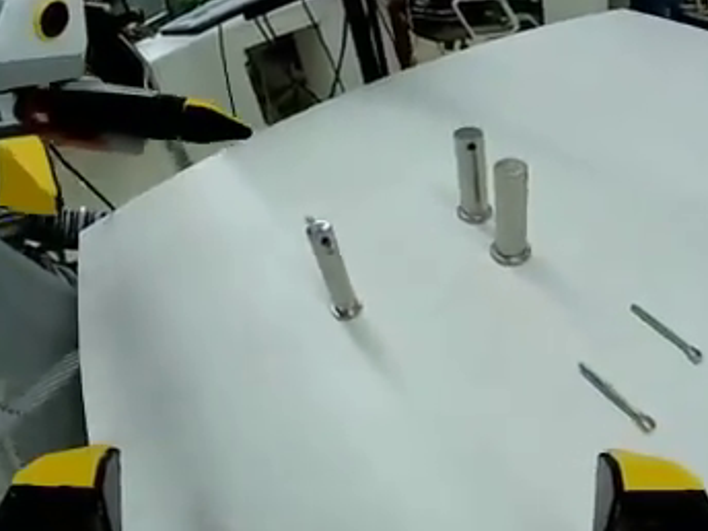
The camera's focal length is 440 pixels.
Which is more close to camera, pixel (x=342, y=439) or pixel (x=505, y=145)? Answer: pixel (x=342, y=439)
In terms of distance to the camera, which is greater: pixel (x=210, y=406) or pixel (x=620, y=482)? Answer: pixel (x=210, y=406)
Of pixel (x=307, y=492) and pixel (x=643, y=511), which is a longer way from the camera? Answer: pixel (x=307, y=492)
